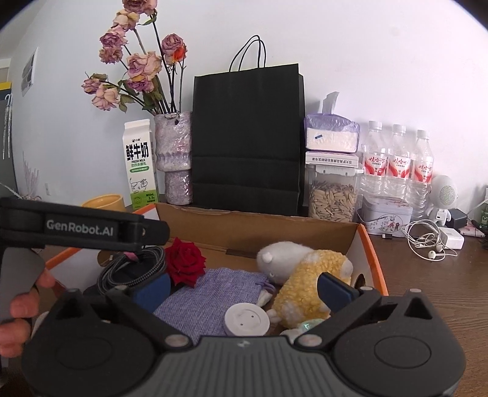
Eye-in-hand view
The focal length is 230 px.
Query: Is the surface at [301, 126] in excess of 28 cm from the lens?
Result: yes
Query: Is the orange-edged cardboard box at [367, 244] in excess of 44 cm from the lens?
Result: no
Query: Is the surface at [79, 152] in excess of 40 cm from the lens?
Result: yes
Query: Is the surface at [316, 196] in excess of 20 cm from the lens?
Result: yes
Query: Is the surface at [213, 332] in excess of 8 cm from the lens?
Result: yes
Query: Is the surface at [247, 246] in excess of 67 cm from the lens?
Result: no
